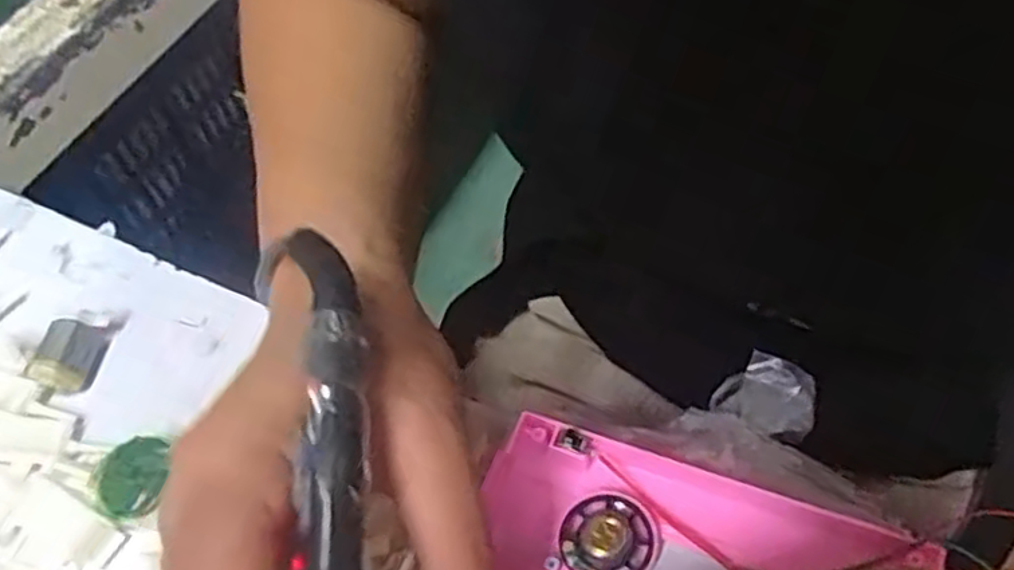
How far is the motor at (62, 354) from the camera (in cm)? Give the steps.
Opposite edges: (79, 318), (43, 401)
Real size ≈ 3.6 cm
Size in the image = √((79 - 43)² + (401 - 318)²) = 90 px
Focal length ≈ 840 px
Depth = focal length · real size / size in the image = 840 · 3.6 / 90 = 33.6 cm
